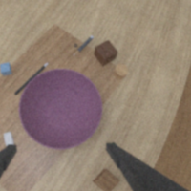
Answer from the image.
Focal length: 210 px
the cube near (106,180) depth estimate: 43.8 centimetres
the cylinder near (120,71) camera depth: 54.4 centimetres
measured distance the pen near (39,71) to the plug near (8,139): 19.7 centimetres
depth of the surface at (61,59): 56.4 centimetres
distance between the cube near (106,180) and the cylinder near (120,71): 27.9 centimetres
